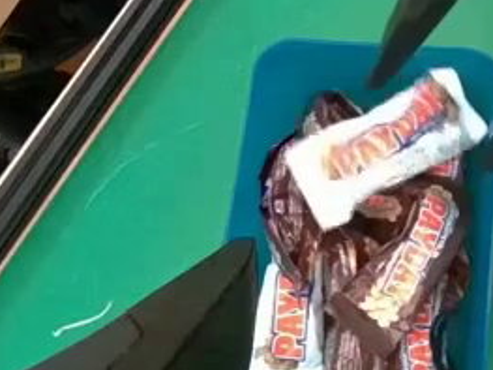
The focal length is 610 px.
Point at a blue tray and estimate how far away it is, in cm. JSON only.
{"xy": [304, 66], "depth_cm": 32.5}
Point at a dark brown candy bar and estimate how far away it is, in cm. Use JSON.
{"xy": [375, 305], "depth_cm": 29.1}
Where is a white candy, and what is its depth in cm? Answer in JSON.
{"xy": [375, 149], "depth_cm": 30.7}
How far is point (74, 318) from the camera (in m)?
0.364
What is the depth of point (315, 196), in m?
0.311
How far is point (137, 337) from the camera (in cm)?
6.9
